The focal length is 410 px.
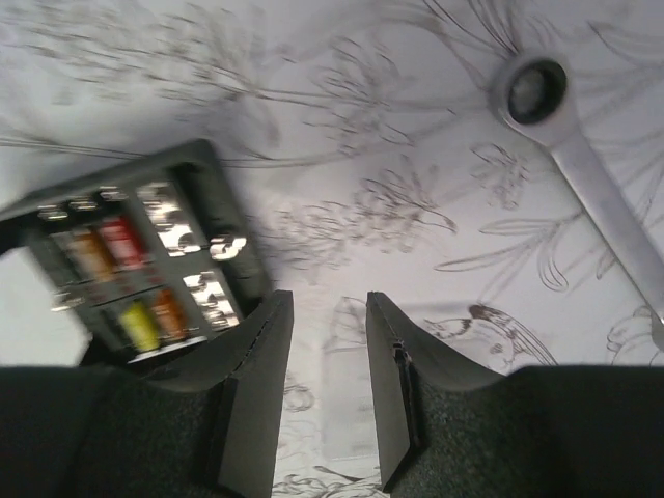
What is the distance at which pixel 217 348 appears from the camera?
9.0 centimetres

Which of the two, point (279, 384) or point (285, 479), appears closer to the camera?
point (279, 384)

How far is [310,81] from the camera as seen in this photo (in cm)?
16.2

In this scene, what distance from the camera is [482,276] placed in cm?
21.8

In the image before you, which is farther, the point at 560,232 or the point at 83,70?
the point at 560,232

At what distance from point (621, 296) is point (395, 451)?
22.3cm

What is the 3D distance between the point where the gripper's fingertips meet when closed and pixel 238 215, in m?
0.06

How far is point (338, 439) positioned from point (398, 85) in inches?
8.43

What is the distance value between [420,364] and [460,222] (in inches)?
5.25

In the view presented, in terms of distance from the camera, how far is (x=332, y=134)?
6.81 inches

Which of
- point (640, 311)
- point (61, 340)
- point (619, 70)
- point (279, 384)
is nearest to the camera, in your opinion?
point (279, 384)

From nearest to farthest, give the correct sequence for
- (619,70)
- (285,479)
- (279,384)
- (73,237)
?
(279,384)
(73,237)
(619,70)
(285,479)

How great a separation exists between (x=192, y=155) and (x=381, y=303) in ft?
0.28

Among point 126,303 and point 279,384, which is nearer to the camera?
point 279,384

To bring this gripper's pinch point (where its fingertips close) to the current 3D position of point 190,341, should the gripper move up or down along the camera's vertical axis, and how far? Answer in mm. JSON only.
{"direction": "down", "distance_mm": 22}

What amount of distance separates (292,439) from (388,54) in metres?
0.23

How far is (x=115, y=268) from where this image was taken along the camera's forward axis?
0.16m

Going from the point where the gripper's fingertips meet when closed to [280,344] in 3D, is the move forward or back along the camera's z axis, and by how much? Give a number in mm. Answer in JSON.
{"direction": "back", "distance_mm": 34}

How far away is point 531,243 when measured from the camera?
0.697 ft

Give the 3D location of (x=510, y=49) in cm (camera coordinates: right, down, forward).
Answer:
(7.3, -8.3, 16.7)

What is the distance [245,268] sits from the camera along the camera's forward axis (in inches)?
7.08

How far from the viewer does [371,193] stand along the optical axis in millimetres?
188

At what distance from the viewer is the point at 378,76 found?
16.5 cm

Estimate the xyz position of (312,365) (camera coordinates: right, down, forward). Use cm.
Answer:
(-1.3, 6.5, 23.1)

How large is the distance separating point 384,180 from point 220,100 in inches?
3.04

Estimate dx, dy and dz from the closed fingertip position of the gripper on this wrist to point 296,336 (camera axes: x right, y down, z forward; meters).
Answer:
(-0.015, 0.028, 0.071)

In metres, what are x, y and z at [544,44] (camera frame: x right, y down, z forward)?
(0.087, -0.086, 0.167)
